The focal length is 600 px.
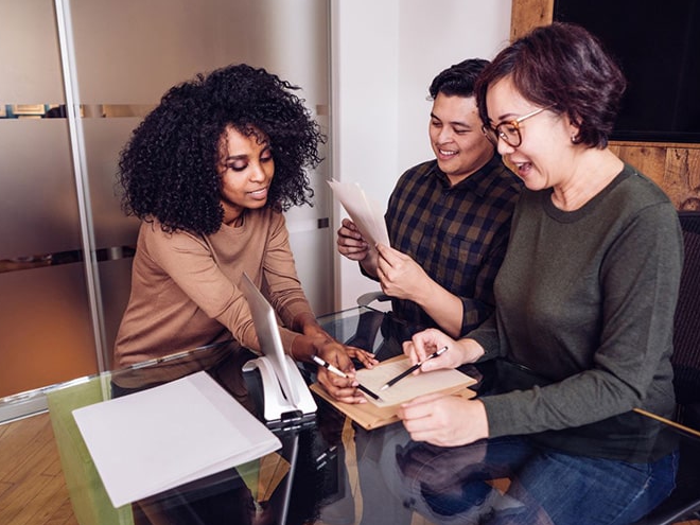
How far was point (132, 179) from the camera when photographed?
5.43 feet

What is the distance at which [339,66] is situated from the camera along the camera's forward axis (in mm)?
2877

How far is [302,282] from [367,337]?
61.4 inches

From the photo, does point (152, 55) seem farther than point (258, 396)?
Yes

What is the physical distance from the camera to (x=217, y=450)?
992 millimetres

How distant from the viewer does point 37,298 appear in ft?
7.89

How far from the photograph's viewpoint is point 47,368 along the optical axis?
97.0 inches

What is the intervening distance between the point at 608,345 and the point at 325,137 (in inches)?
85.7

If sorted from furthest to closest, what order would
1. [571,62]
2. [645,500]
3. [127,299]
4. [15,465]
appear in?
[127,299] > [15,465] > [571,62] > [645,500]

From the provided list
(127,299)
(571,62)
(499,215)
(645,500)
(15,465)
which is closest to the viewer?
(645,500)

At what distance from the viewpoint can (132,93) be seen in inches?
95.7

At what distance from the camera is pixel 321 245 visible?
3160 millimetres

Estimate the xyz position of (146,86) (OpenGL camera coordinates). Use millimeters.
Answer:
(-829, 718, -2459)

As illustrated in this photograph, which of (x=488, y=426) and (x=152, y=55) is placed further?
(x=152, y=55)

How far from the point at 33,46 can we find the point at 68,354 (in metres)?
1.21

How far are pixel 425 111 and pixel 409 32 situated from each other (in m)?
0.40

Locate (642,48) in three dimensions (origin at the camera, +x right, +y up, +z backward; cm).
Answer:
(94, 69, -194)

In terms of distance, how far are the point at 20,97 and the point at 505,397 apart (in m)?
2.07

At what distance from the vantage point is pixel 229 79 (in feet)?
5.35

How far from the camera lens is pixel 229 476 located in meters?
0.97

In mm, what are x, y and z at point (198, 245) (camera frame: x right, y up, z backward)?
(-387, 43, -1541)

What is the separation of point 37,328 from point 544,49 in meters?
2.18
